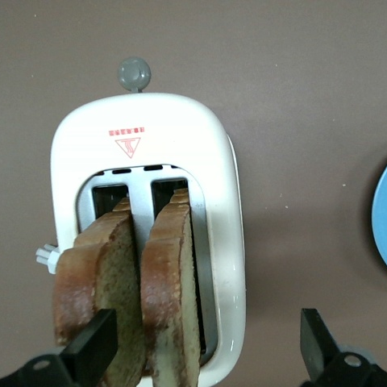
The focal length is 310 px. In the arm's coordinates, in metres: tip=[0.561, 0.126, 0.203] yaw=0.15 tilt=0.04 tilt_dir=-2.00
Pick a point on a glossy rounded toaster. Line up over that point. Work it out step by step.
Glossy rounded toaster: at (219, 161)
Spot straight below the gripper: (215, 278)
Gap right in the image ≈ 0.004 m
Gap up in the image ≈ 0.079 m
Image right, in the arm's axes = (cos(yaw), sin(yaw)) = (cos(0.15), sin(0.15)) = (0.989, 0.149)
Image up, in the arm's axes = (-sin(yaw), cos(yaw)) = (-0.149, 0.989)
Move = gap right × image right + gap up × image up = 0.004 × (0.989, 0.149) + 0.079 × (-0.149, 0.989) = (-0.008, 0.079) m
Target = tip + move = (0.561, 0.126) + (-0.008, 0.079) = (0.553, 0.205) m
Distance to move = √((-0.008)² + 0.079²) = 0.079 m
Lined up already (within 0.02 m)? 0.079 ≥ 0.02, so no
